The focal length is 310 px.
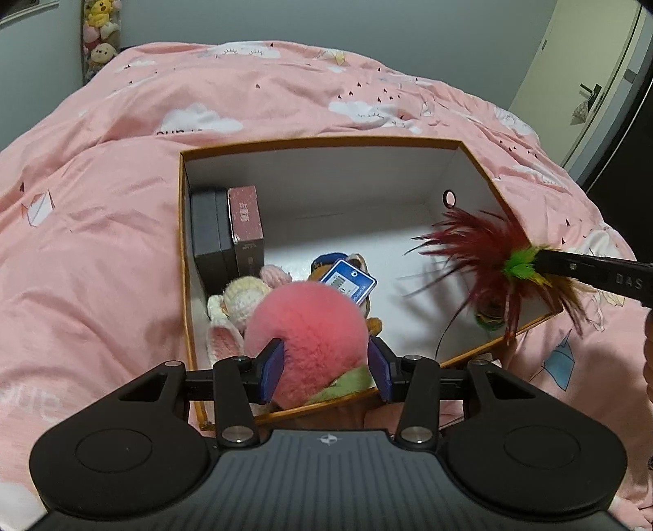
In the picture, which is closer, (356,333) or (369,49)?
(356,333)

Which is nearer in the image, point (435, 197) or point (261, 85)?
point (435, 197)

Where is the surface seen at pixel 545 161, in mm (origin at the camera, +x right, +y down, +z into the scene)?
(701, -356, 746)

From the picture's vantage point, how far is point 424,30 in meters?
1.550

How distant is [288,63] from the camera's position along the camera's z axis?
2.342ft

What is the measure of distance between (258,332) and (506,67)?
9.194 ft

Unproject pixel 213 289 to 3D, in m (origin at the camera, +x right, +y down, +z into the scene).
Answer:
(-0.105, 0.015, 0.266)

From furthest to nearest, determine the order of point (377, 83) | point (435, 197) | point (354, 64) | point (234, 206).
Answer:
point (354, 64), point (377, 83), point (435, 197), point (234, 206)

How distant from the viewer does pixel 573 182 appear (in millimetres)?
704

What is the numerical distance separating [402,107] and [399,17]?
1.554 m

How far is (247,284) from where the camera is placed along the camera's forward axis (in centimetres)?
23.4

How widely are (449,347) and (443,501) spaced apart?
285 mm

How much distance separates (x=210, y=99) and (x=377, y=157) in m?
0.325

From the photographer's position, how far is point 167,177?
307 millimetres

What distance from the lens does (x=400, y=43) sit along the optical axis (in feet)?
5.373

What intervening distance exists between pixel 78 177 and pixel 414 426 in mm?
436

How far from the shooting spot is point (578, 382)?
0.210m

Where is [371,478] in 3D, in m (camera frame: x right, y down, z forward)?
(0.008, 0.038, 0.047)

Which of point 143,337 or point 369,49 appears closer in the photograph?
point 143,337

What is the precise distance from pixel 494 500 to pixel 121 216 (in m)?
0.313

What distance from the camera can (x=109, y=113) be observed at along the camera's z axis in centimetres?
35.8

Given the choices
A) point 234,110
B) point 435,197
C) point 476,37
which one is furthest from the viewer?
point 476,37

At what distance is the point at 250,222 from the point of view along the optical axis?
0.774 ft
